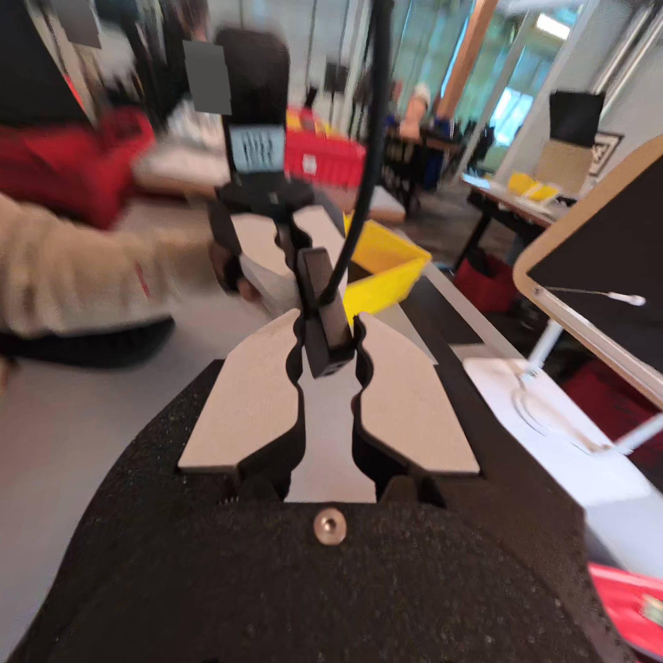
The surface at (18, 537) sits 21.6 cm from the camera.
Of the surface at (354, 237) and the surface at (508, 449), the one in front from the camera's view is the surface at (508, 449).
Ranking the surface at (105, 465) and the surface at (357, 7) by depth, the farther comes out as the surface at (357, 7).
